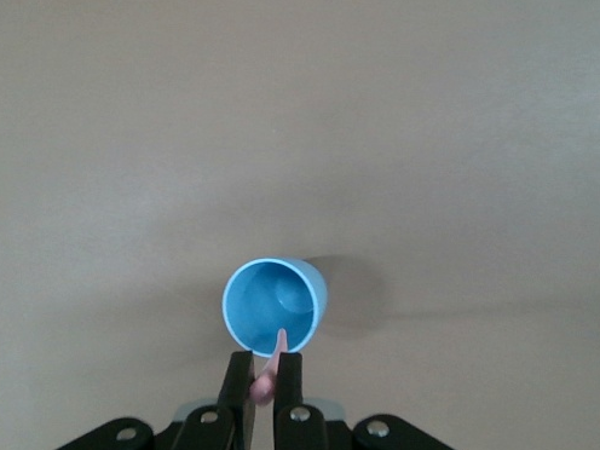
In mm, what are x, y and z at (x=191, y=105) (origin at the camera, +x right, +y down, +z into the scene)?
(-114, -125, 485)

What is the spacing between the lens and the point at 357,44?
0.447 meters

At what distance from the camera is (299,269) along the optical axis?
0.385m

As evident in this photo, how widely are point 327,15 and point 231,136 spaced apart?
15.3cm

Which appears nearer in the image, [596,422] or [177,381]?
[596,422]

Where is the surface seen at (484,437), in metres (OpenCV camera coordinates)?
(0.168, 0.193, 0.432)

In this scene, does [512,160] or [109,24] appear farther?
[109,24]

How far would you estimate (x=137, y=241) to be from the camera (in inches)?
19.82

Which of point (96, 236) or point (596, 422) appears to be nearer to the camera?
point (596, 422)

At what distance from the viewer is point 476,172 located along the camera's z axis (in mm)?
427

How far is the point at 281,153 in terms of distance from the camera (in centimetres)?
46.8

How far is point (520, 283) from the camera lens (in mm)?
421

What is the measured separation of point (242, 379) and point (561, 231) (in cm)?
36.9

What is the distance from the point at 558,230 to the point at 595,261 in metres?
0.040

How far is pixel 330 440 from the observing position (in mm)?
115

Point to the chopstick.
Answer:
(271,365)

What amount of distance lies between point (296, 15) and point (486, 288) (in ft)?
1.051

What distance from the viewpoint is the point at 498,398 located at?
1.405ft
